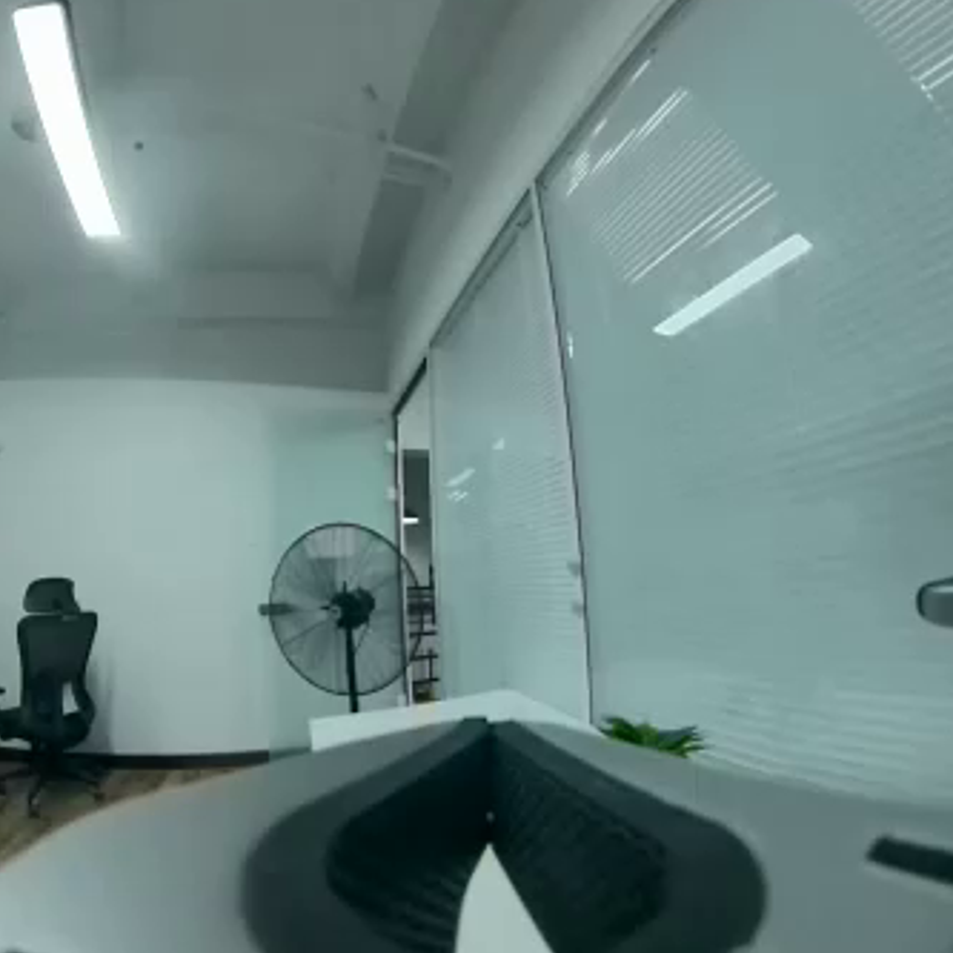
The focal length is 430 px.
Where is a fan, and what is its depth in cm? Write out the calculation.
Pixel: (341, 585)
Edge pixels: (281, 563), (410, 654)
Size in pixels = √((410 − 281)² + (654 − 563)²) = 158 px
True size ≈ 73.2 cm
Depth = focal length × true size ÷ size in pixels = 430 × 73.2 ÷ 158 = 199.2 cm
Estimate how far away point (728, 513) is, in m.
0.66
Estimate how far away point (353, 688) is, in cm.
182.1
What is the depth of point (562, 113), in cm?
101.2
